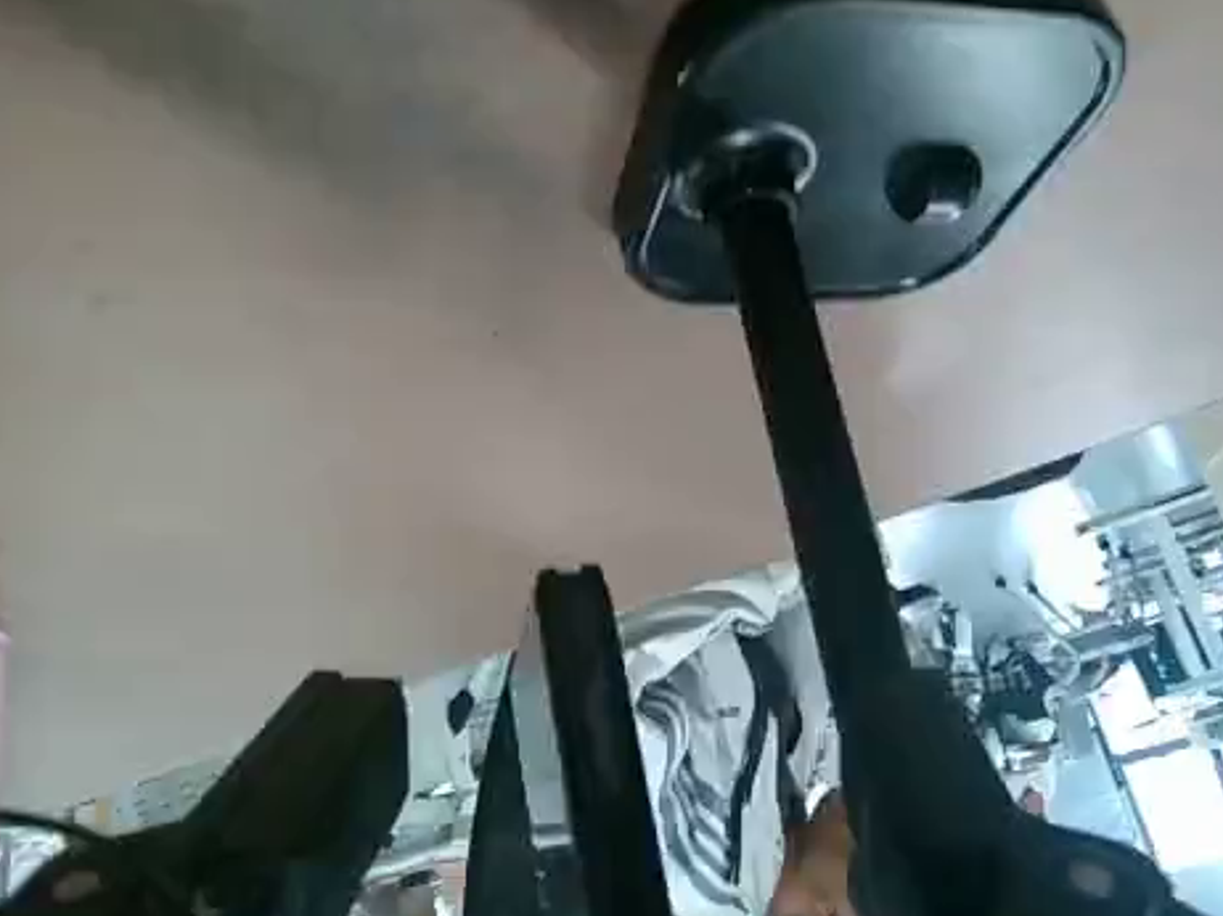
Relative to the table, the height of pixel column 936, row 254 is 18 mm.
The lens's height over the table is 177 mm.
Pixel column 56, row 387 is 0 mm above the table.
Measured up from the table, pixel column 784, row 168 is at 20 mm.
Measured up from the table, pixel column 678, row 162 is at 16 mm.
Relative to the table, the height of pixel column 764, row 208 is 30 mm.
